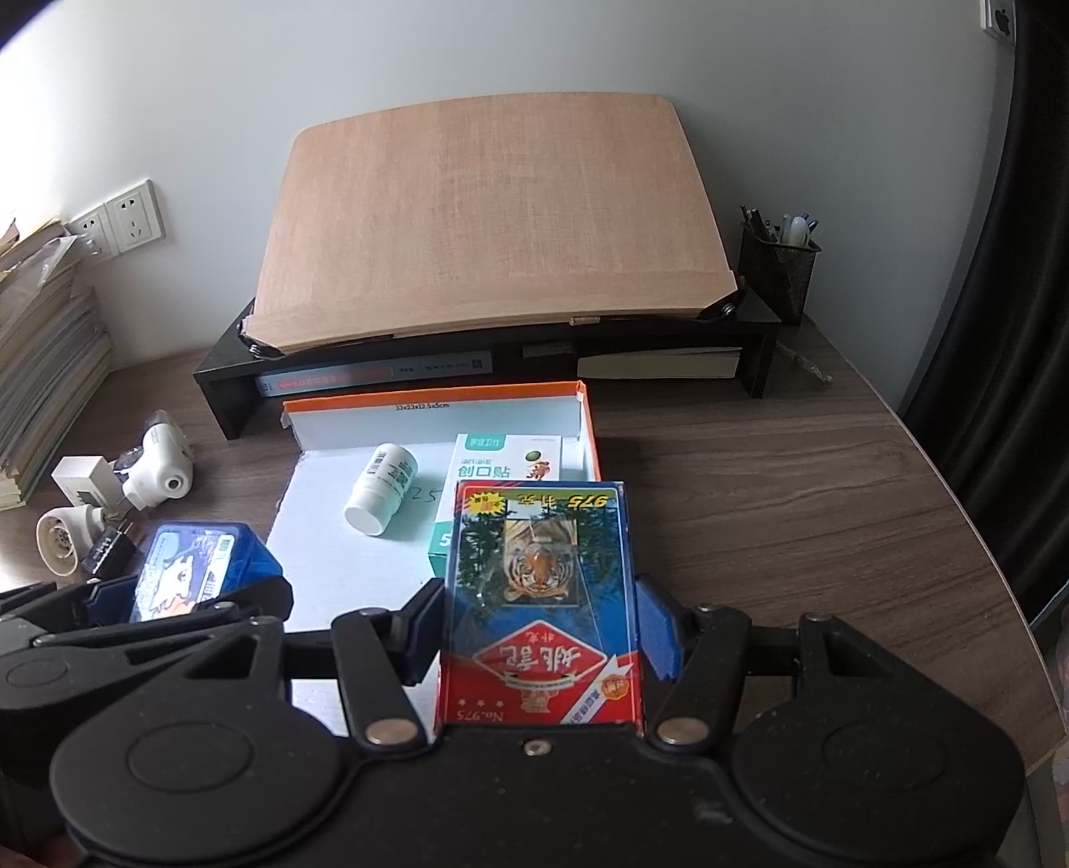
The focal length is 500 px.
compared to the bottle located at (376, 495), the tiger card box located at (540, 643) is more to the right in this shot.
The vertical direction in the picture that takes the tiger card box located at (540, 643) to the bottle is up.
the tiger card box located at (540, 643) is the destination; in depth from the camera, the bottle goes closer
